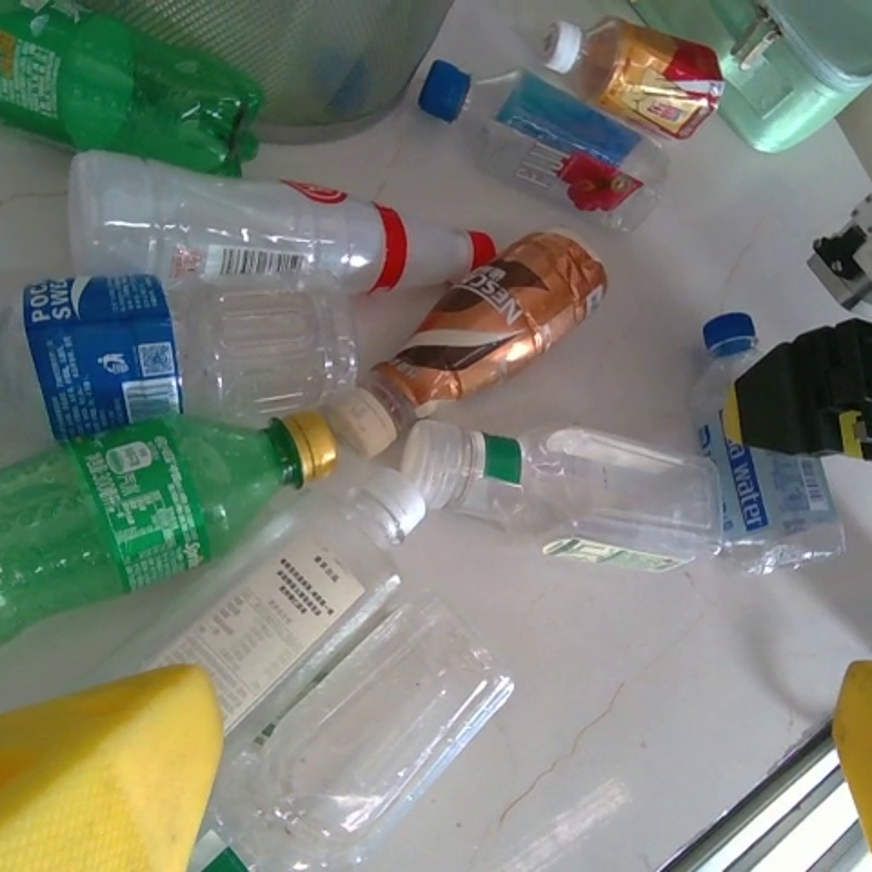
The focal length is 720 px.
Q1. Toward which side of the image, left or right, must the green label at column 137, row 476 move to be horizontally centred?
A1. right

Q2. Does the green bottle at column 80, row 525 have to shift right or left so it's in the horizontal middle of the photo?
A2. right

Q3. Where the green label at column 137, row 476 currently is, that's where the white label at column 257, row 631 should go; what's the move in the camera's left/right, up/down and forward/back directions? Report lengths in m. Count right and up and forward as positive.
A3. [-0.041, 0.054, -0.003]

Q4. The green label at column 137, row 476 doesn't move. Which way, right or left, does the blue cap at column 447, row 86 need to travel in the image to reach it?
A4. left

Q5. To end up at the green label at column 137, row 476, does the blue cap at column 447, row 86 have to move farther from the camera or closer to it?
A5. closer

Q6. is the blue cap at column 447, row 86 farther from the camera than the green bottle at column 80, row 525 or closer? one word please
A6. farther

